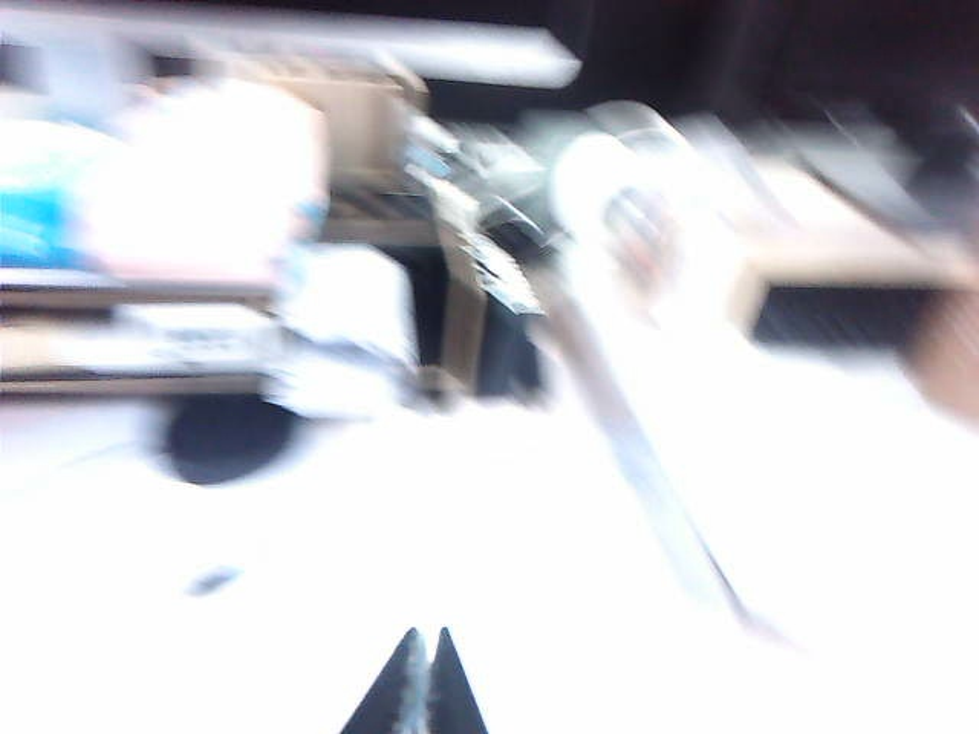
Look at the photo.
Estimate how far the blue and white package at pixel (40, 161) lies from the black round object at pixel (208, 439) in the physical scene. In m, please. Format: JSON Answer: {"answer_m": 0.204}
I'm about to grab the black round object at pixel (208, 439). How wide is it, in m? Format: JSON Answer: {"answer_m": 0.079}
